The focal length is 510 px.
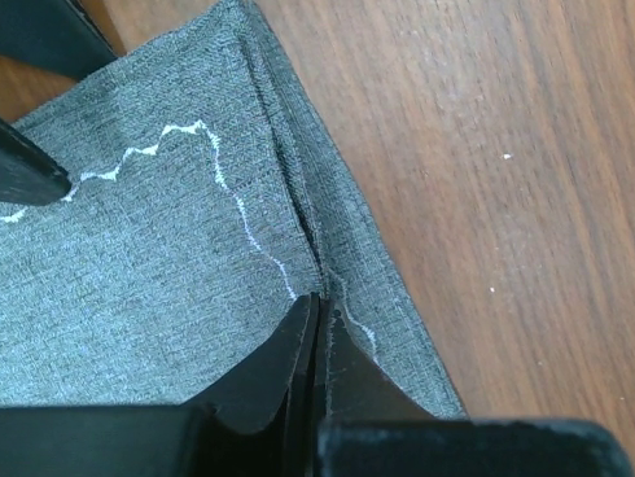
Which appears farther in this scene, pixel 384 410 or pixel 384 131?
pixel 384 131

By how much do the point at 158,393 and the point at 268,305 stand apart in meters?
0.057

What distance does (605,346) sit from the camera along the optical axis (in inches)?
7.26

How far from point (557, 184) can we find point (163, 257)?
14.5cm

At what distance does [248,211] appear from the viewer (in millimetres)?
182

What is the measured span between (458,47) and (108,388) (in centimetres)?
18.2

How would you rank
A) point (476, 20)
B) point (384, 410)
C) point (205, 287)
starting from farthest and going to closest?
1. point (205, 287)
2. point (476, 20)
3. point (384, 410)

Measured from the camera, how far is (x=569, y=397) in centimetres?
18.9

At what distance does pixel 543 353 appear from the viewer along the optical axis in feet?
0.614

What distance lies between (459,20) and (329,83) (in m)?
0.049

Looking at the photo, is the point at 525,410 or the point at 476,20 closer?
the point at 476,20

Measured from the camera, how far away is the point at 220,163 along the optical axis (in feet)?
0.586

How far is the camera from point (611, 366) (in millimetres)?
186

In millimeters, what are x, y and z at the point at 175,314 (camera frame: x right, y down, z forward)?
(-53, 28, 193)

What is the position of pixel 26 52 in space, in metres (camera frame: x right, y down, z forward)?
(-0.098, -0.063, 0.174)

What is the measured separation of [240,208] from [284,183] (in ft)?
0.060

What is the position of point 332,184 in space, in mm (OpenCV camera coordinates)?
(5, -19, 180)

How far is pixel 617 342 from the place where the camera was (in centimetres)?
18.4

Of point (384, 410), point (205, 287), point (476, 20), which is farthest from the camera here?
point (205, 287)

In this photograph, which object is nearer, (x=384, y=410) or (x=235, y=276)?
(x=384, y=410)

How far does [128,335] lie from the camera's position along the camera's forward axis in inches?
7.71

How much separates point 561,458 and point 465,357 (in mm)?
168

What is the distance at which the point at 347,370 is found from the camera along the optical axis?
92mm
